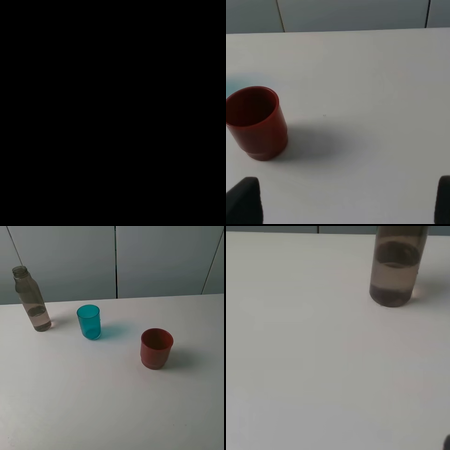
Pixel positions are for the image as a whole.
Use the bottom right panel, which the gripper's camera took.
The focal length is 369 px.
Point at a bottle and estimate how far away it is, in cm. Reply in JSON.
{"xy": [395, 269], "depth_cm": 44.3}
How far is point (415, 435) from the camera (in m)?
0.342
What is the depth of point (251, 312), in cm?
47.0
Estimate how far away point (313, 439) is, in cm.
34.0
